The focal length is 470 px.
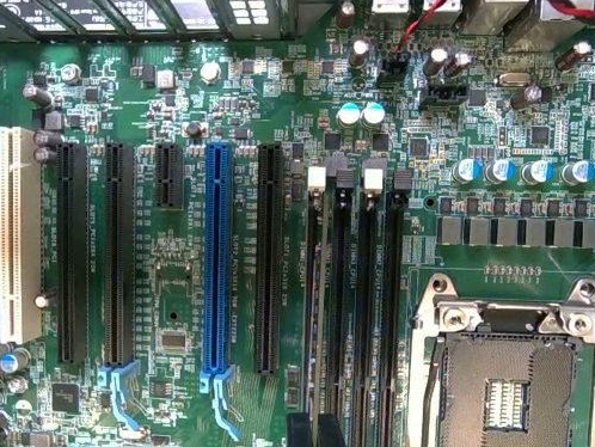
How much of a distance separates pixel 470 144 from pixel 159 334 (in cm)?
14.8

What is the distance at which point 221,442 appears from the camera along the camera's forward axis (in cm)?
19.2

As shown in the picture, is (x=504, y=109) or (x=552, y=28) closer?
(x=552, y=28)

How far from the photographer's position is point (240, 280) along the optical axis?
7.57 inches

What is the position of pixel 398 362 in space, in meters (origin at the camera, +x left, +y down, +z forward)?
(-0.041, 0.056, 0.189)

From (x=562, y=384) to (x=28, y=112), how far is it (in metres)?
0.245

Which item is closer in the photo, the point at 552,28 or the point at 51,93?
the point at 552,28

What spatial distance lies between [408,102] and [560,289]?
9.5 centimetres

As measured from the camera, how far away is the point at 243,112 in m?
0.193

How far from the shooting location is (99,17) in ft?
0.576

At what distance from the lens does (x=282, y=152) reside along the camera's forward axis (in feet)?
0.611

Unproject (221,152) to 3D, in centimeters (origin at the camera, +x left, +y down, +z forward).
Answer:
(3.0, -2.7, 18.4)

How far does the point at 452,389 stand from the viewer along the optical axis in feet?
0.617

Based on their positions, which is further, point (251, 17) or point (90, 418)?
point (90, 418)

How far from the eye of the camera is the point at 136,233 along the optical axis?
194 mm

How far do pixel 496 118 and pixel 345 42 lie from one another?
0.066m

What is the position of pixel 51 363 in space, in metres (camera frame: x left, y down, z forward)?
(0.106, 0.061, 0.195)

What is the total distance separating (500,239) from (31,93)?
0.192 m

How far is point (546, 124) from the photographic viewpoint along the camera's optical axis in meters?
0.189

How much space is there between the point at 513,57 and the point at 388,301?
106mm

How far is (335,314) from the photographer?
0.620 ft
